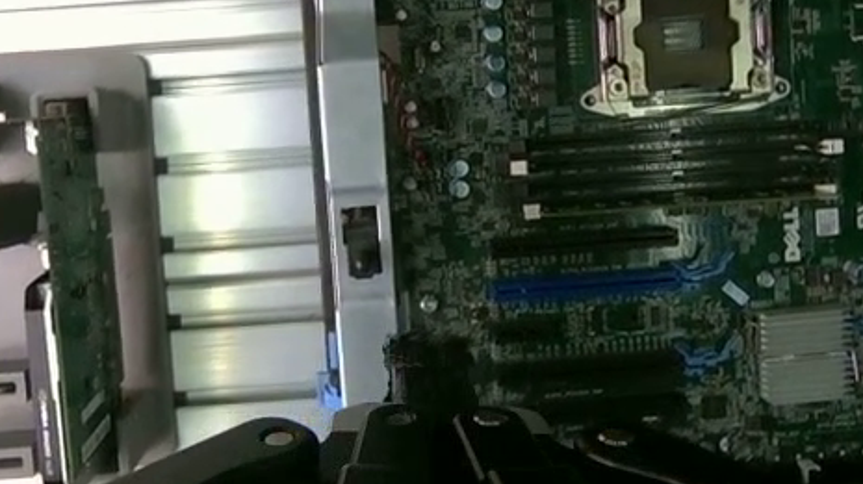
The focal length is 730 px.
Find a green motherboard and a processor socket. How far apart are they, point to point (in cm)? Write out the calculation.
Green motherboard: at (700, 245), depth ≈ 35.3 cm
Processor socket: at (683, 34), depth ≈ 34.7 cm
Gap in the image plane ≈ 10.2 cm
Depth gap = 35.3 − 34.7 = 0.6 cm
Straight-line distance = √(gap in the image plane² + depth gap²) = √(10.2² + 0.6²) = 10.2 cm
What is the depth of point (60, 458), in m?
0.291
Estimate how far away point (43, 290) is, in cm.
29.3
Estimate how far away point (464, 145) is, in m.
0.349
